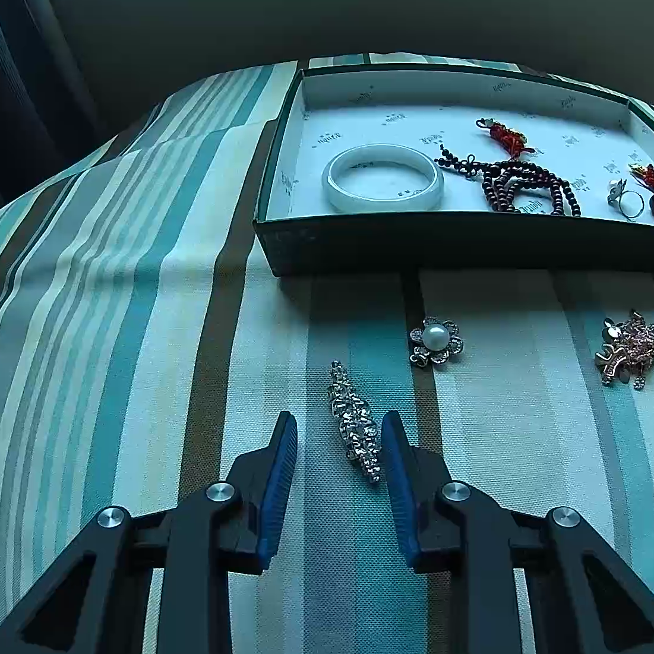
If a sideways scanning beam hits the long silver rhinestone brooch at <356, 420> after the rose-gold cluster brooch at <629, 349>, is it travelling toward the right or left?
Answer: left
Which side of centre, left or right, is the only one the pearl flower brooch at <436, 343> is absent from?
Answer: left
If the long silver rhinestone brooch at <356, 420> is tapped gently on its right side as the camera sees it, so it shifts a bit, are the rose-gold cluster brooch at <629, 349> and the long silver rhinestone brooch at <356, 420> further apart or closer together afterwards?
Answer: further apart
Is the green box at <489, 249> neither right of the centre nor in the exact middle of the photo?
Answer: no
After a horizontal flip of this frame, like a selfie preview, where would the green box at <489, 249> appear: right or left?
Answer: left
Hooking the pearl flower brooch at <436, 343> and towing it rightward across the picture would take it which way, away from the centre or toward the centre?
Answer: away from the centre
